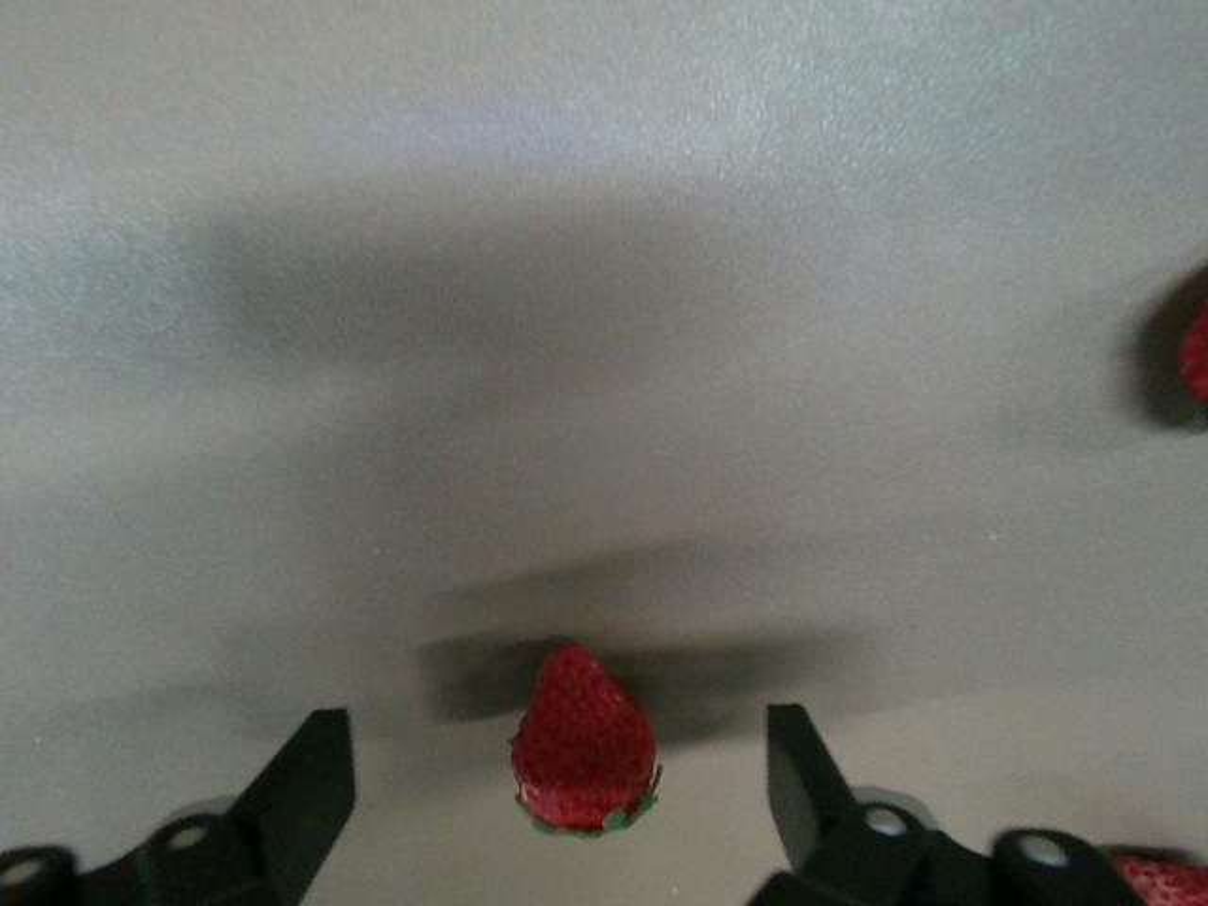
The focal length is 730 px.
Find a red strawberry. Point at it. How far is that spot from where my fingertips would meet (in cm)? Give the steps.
Where the fingertips would meet: at (560, 722), depth ≈ 16.4 cm
Red strawberry: at (586, 742), depth ≈ 14.9 cm
Forward = object depth - fingertip depth = 14.9 - 16.4 = -1.5 cm
Right of the fingertips ≈ 0.6 cm
Down from the fingertips ≈ -0.1 cm
Total distance = √(forward² + right² + down²) = √((-1.5)² + 0.6² + (-0.1)²) = 1.6 cm
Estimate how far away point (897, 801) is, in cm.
17.3
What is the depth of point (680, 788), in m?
0.171
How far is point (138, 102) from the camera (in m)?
0.122
